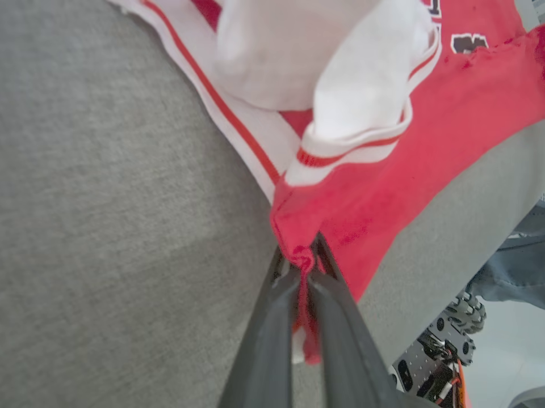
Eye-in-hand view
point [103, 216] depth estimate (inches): 4.1
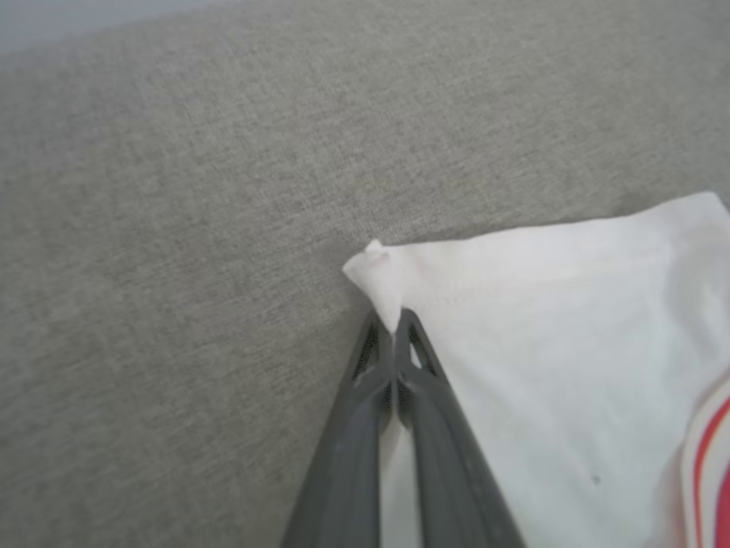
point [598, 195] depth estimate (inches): 5.8
